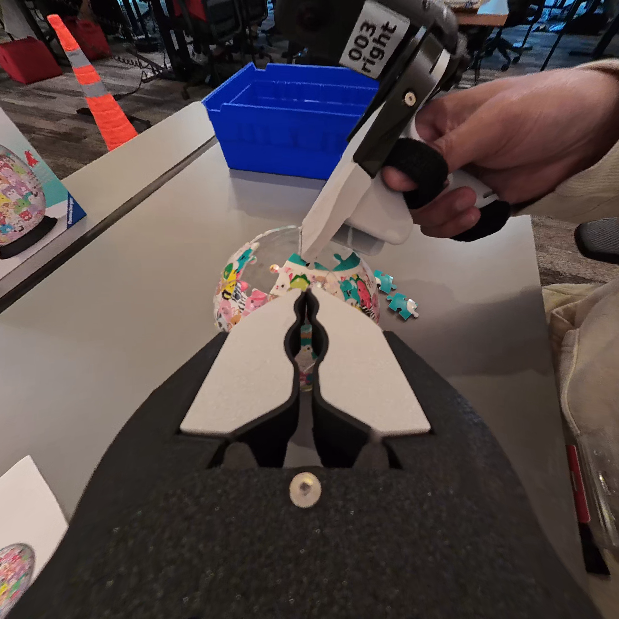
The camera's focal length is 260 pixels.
**By what amount is point (63,99) deeper than point (584,78)? [cm]**
238.4 cm

**By what amount is point (162,94) deeper than point (39,391)? [cm]**
233.4 cm

**By what amount is point (211,3) deeper than point (514,385)? [cm]**
176.4 cm

